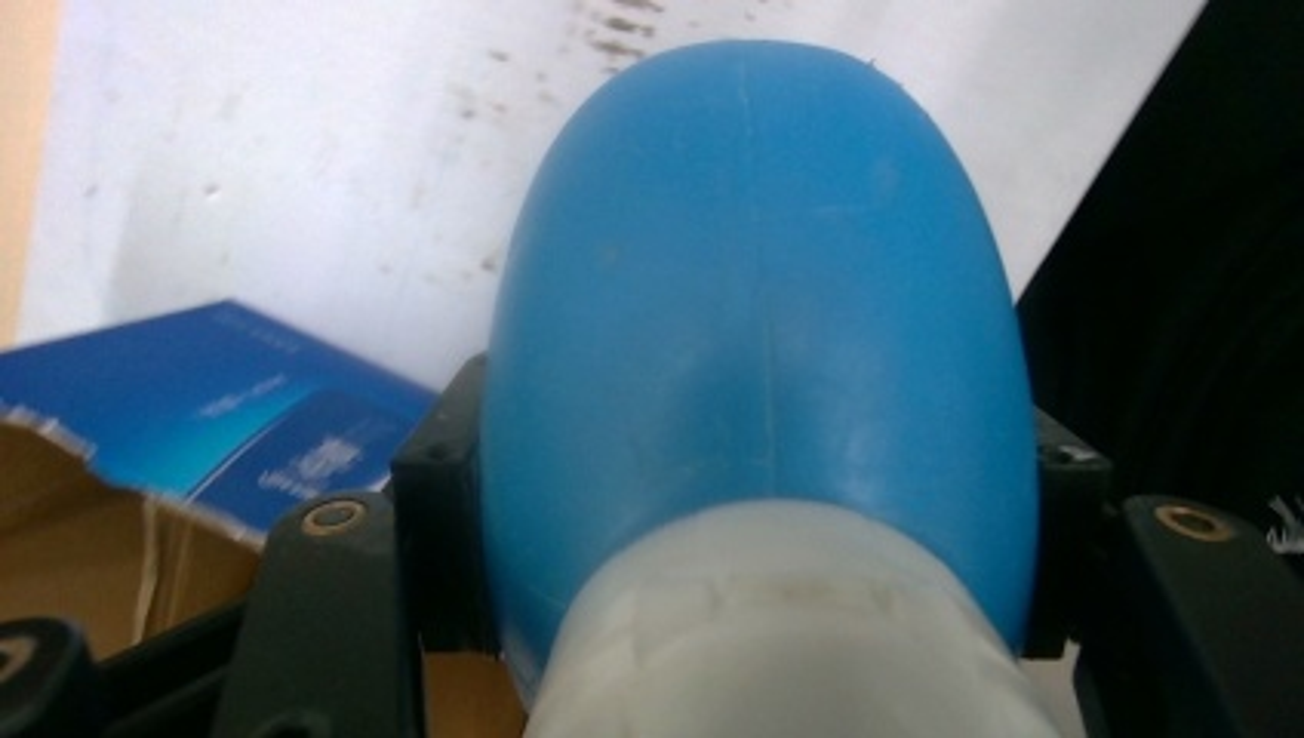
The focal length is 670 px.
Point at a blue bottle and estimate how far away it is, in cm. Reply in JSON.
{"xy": [755, 349], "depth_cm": 6.9}
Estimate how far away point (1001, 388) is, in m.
0.074
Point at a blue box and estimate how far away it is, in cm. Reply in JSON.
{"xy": [219, 413], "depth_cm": 27.5}
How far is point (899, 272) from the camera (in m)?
0.072
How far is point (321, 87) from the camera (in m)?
0.336
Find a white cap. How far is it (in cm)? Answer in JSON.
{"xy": [776, 622], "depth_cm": 5.1}
